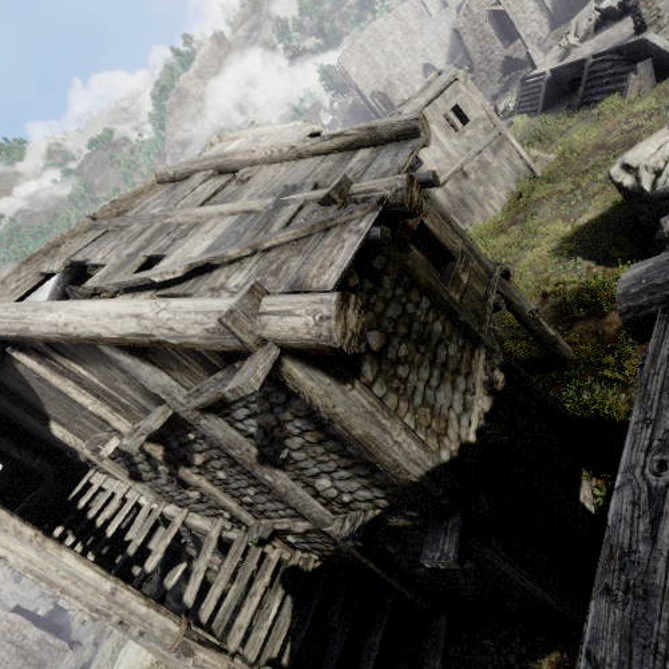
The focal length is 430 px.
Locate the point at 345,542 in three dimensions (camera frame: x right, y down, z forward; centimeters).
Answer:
(17, 285, 588)

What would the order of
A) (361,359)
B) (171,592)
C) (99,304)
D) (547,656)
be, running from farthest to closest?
1. (171,592)
2. (547,656)
3. (99,304)
4. (361,359)

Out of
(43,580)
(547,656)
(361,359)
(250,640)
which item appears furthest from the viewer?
(43,580)

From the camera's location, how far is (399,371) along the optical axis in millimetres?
5296

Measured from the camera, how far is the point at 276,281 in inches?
186

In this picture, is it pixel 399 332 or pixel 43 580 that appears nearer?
pixel 399 332

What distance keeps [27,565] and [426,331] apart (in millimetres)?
8401

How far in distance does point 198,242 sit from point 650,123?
15.9 meters

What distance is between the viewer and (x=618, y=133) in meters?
15.1

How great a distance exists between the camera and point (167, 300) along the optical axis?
498cm

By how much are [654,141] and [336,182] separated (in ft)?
28.5

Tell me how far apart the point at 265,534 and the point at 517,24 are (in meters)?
29.9

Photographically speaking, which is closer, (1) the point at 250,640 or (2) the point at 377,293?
(2) the point at 377,293

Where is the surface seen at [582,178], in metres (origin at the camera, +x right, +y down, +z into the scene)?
(8.87, -5.56, 14.83)

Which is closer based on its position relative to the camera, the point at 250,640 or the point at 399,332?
the point at 399,332

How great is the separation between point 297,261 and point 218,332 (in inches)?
48.4

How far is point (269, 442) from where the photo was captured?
233 inches

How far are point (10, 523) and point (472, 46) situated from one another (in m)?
46.1

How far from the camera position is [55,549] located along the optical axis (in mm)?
6637

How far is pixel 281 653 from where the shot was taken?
9.68m

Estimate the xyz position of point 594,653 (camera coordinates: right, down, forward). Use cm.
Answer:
(89, 109, 142)

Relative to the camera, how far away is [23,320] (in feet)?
20.3

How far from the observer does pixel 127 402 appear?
7.02 meters
